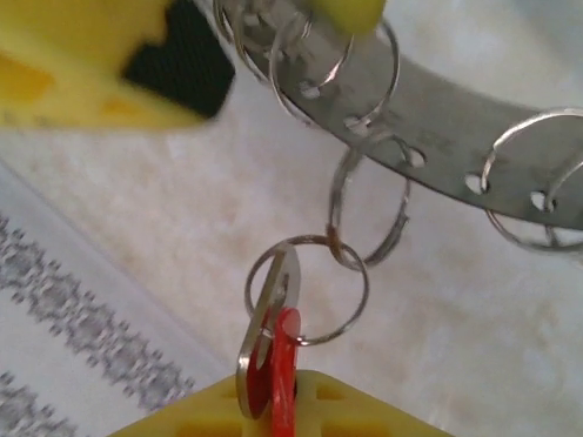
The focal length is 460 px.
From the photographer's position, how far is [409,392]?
1.551ft

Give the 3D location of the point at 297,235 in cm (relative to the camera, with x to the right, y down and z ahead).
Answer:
(0.5, 1.5, 39.9)

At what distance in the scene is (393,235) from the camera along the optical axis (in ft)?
1.116

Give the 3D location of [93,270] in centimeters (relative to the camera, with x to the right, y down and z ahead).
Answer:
(-26.6, 7.0, 61.2)

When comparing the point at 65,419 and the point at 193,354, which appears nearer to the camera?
the point at 65,419

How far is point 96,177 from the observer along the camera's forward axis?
0.488m

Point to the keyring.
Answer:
(463,141)

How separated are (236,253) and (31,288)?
11.66 inches

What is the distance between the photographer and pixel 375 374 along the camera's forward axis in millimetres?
480

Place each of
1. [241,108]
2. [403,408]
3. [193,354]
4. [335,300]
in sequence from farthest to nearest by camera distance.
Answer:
[193,354], [403,408], [335,300], [241,108]

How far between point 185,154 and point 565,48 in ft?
0.938

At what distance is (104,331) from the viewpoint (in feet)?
1.944

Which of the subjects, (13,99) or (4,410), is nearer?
(13,99)

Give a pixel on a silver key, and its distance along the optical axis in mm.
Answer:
(261, 335), 62 mm

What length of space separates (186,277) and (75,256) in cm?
18.3

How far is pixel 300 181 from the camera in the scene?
36.0 cm

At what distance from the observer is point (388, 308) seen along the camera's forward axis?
40.5cm

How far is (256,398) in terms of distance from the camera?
0.213 ft

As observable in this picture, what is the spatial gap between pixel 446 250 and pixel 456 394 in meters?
0.180
